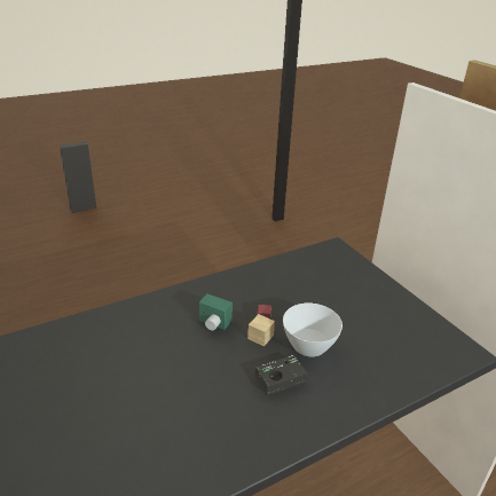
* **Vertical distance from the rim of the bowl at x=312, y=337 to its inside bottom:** 5.6 cm
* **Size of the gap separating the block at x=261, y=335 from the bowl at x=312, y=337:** 2.3 cm
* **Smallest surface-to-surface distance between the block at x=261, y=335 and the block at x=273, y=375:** 6.9 cm
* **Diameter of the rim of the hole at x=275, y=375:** 2.7 cm
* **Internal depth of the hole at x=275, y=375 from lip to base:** 1.3 cm
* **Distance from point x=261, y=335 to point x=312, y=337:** 11.5 cm
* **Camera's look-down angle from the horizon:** 33°
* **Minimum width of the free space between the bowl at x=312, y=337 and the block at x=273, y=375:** 1.9 cm
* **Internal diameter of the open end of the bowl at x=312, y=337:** 12.2 cm
